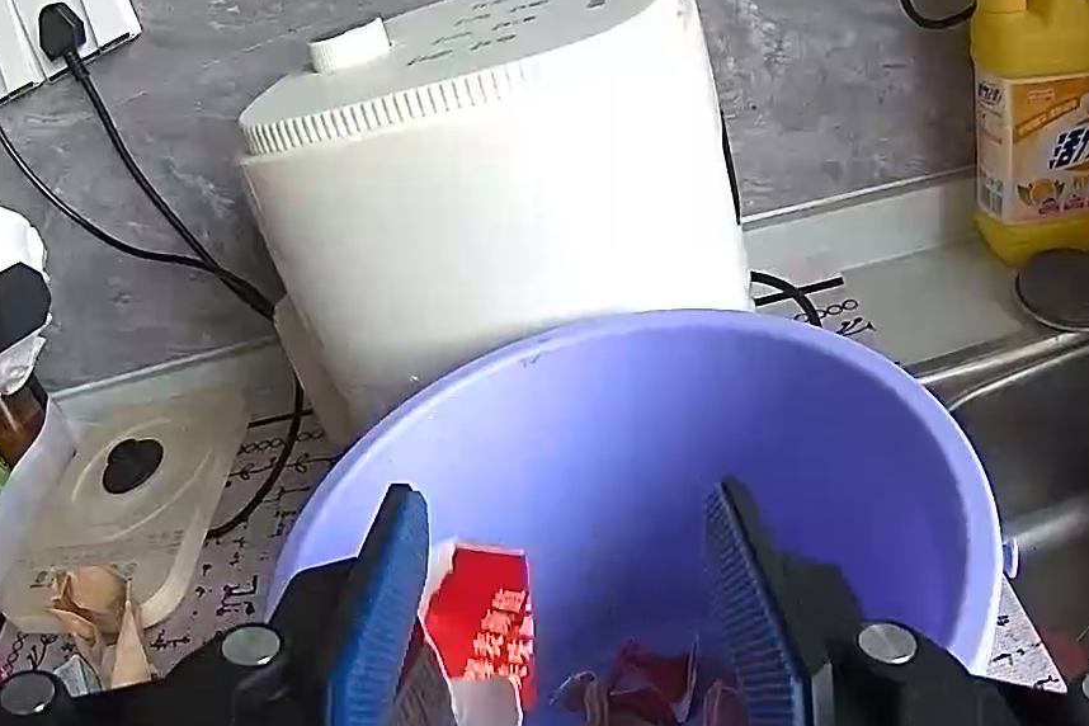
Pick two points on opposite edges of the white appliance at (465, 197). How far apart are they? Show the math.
Actual span ≈ 18.8 cm
Endpoints: (272, 252), (720, 127)
Span in the image = √((720 - 272)² + (252 - 127)²) = 465 px
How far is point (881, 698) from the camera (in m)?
0.069
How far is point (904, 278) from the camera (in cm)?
51.5
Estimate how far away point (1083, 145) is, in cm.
42.5
